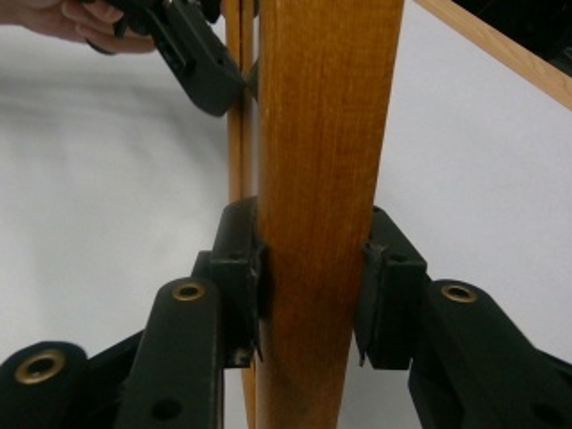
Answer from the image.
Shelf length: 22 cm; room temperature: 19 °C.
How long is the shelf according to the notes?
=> The shelf is 22 cm long.
Camera distance of the upright wooden bar seen at (326, 134)?
=> The picture puts the upright wooden bar seen at (326, 134) at a depth of 0.071 m.
What's the distance from my viewpoint to the surface at (211, 127)?
=> The surface at (211, 127) sits 0.306 m from the camera.
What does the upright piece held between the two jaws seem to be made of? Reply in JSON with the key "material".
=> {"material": "wood"}
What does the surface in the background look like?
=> It is a plain, smooth, whitish-grey surface.
The surface at (81, 304) or the surface at (424, 344), farther from camera?
=> Of the surface at (81, 304) and the surface at (424, 344), the one farther from the camera is the surface at (81, 304).
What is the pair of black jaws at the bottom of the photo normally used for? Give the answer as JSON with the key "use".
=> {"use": "gripping and holding objects"}
